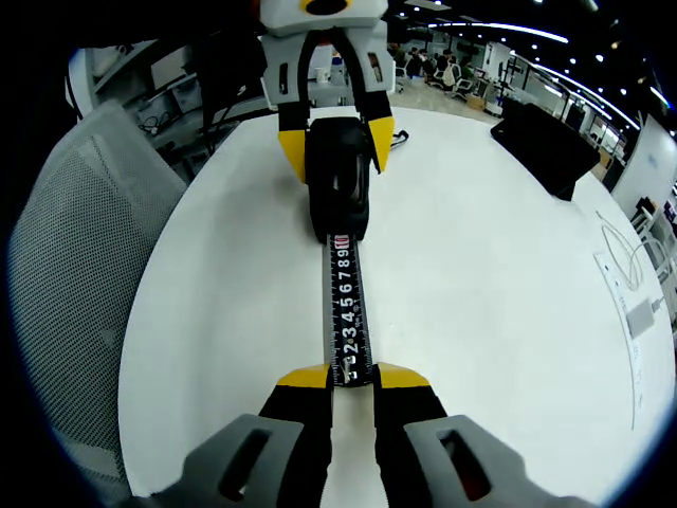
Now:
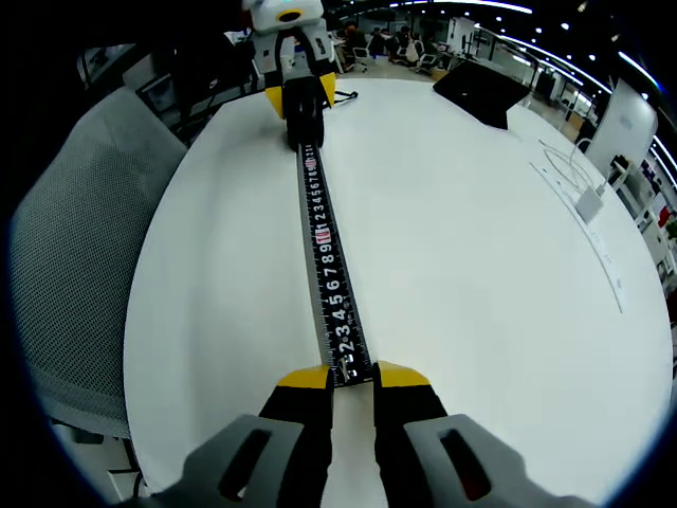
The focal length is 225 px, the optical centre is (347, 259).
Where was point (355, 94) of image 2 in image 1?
[405, 135]
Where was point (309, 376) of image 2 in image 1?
on the gripper
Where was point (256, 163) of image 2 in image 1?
[262, 250]
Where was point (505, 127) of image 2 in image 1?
[569, 199]
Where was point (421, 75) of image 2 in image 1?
[456, 101]
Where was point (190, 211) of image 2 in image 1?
[173, 312]
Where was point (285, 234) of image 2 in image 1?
hidden
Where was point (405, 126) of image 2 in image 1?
[471, 201]
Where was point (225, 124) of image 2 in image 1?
[236, 156]
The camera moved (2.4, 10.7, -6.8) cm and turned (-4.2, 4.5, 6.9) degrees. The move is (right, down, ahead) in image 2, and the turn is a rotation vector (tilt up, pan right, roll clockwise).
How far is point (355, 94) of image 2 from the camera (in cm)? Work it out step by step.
Same point in image 1: (405, 135)
Lens distortion: too large to triangulate
Estimated depth ≈ 36.3 cm
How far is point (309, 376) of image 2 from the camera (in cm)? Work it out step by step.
Same point in image 1: it moves with the camera, so can't triangulate
Estimated depth ≈ 9.0 cm
